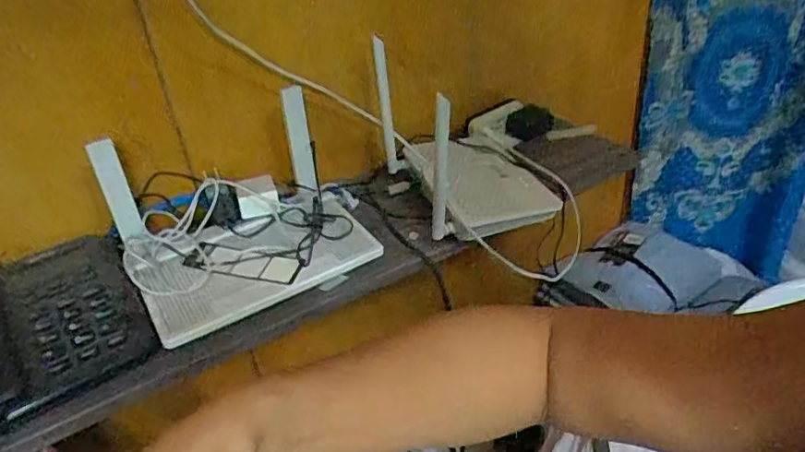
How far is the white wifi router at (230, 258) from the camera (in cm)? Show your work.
Edge pixels: (158, 338), (379, 241)
Physical size ~ 24.2 cm
Size in pixels = sqrt((379 - 158)**2 + (338 - 241)**2) = 241 px
Focal length ~ 580 px
Distance from the camera = focal length * physical size / size in pixels = 580 * 24.2 / 241 = 58.2 cm
